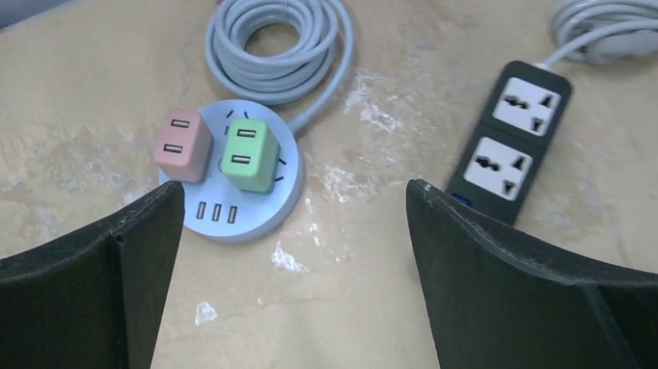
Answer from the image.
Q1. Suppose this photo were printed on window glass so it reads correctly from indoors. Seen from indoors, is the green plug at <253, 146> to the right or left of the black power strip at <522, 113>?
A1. left

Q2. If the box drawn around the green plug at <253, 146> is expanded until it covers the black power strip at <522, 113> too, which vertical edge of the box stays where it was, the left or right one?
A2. left

